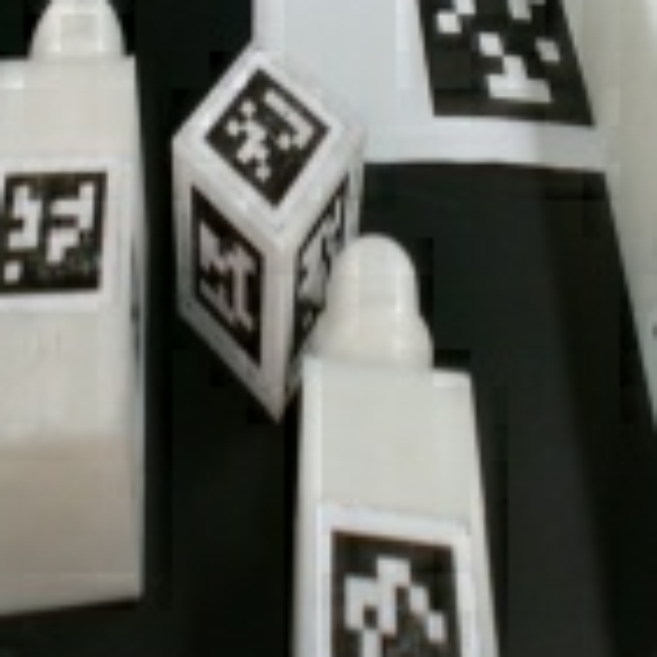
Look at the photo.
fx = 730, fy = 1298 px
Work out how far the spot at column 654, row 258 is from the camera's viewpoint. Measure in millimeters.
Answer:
178
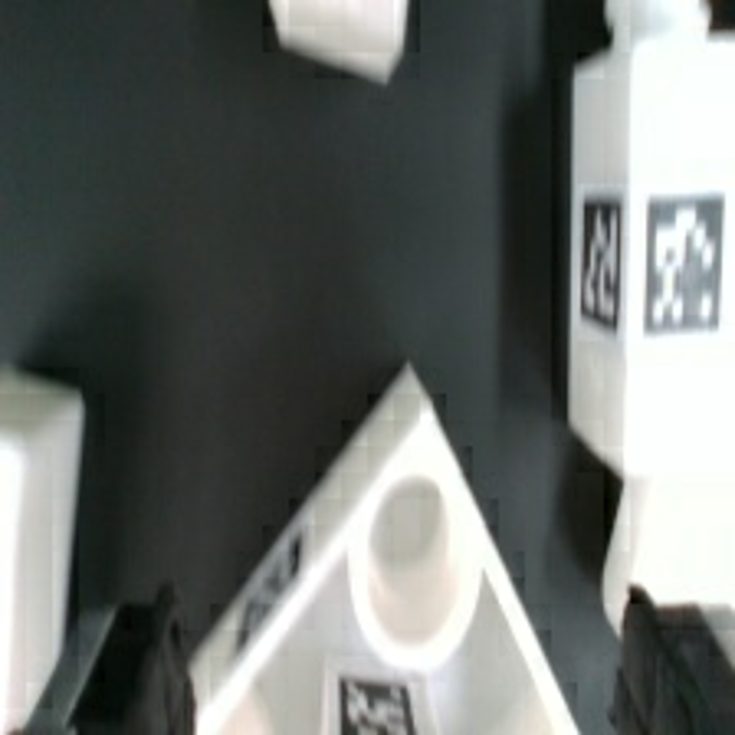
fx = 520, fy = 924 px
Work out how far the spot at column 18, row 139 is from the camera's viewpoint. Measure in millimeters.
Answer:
138
